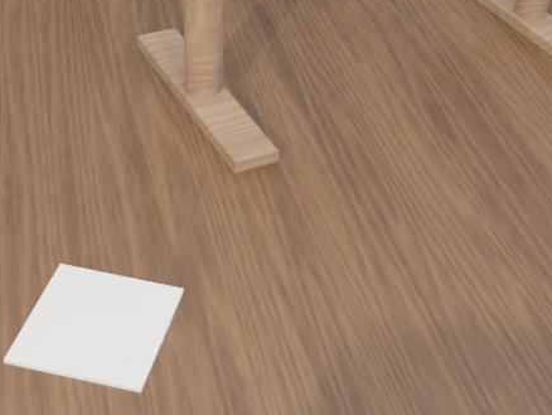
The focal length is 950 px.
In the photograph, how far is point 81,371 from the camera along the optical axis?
45.2cm

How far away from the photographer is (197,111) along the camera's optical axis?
1.987ft

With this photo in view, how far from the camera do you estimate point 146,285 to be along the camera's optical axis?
0.50 meters

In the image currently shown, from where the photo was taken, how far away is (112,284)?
497 mm

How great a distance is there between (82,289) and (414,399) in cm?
17.6

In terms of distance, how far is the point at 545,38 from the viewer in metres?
0.71

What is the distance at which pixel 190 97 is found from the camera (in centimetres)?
61.5

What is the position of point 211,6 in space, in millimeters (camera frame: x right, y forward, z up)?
(-40, 574, 122)

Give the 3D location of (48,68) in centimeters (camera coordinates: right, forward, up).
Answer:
(-15.7, 65.2, 9.6)

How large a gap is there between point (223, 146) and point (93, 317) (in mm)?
148

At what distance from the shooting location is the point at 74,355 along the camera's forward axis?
46.0cm

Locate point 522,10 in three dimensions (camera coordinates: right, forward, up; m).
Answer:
(0.191, 0.724, 0.152)

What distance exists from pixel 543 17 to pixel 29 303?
45.6cm

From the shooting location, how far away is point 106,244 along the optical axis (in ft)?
1.72

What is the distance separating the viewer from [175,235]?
1.744 feet
